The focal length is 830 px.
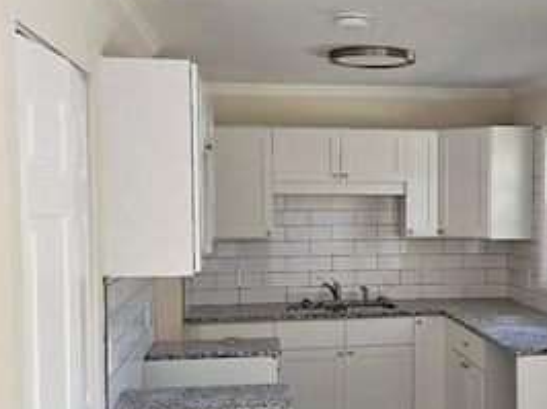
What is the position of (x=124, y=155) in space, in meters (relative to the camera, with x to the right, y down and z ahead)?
(-0.48, -0.16, 2.89)

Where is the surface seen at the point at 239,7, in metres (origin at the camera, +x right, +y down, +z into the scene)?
(-0.12, -0.76, 3.33)

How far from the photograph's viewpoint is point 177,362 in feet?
12.6

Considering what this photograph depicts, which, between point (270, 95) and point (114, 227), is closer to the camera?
point (114, 227)

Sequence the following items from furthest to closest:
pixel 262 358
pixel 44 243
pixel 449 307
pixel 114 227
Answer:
pixel 449 307 > pixel 262 358 > pixel 114 227 > pixel 44 243

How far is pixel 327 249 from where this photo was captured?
5.64 metres

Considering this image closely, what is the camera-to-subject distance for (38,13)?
2090mm

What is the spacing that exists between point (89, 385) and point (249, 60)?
8.02 ft

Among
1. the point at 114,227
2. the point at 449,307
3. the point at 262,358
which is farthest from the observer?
the point at 449,307

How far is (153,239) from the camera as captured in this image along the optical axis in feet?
9.52

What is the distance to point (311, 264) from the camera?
5.62 m

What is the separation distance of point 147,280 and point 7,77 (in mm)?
2422

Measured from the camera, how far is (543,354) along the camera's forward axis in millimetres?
3739

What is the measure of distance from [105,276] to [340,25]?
1.44 meters

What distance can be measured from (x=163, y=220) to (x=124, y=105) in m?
0.40

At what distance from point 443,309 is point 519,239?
657 mm

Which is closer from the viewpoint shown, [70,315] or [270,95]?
[70,315]

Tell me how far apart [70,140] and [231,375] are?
179cm

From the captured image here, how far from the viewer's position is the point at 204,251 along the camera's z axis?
386 cm

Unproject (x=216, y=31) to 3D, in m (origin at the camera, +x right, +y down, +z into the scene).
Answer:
(-0.24, -0.77, 3.86)

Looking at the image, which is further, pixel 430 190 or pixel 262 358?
pixel 430 190

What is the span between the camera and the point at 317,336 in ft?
16.8

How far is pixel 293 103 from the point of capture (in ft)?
18.3
